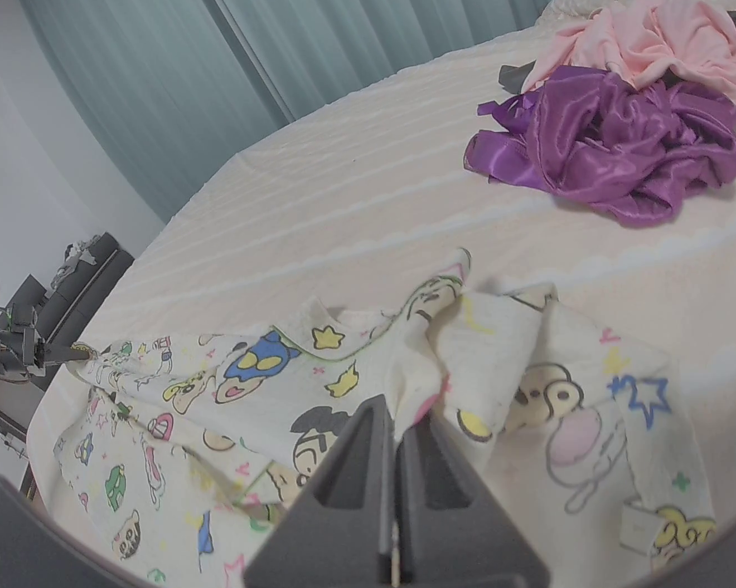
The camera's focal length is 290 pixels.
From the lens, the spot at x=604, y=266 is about 5.4 inches away.
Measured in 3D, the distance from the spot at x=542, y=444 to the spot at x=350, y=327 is 4.8 inches.
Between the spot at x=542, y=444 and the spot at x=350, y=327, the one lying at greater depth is the spot at x=350, y=327.
